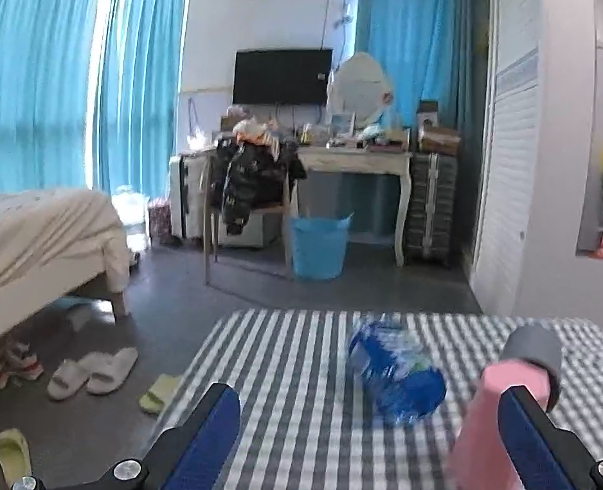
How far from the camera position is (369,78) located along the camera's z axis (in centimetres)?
252.3

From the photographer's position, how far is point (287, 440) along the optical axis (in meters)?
0.308

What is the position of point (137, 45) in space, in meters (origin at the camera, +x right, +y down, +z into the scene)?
(-1.546, -1.813, 3.068)

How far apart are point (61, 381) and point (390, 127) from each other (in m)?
2.353

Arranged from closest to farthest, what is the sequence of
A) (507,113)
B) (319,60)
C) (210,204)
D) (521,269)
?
(521,269)
(507,113)
(210,204)
(319,60)

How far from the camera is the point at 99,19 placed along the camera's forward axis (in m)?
2.928

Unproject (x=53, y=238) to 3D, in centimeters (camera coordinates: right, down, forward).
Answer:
(-92.1, -4.9, 125.6)

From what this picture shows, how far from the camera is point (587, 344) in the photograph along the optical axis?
1.432 ft

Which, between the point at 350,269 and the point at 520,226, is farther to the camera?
the point at 350,269

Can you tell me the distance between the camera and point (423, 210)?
7.665 ft

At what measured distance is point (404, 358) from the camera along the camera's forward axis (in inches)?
12.58

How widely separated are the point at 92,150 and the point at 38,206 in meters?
2.446

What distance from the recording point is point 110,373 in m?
1.191

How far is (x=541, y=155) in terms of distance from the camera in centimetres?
109.0

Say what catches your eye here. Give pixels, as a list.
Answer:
- blue plastic water bottle [396,375]

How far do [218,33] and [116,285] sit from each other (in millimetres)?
2208

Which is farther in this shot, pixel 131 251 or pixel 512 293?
pixel 131 251

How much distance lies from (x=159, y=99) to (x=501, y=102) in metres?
2.710
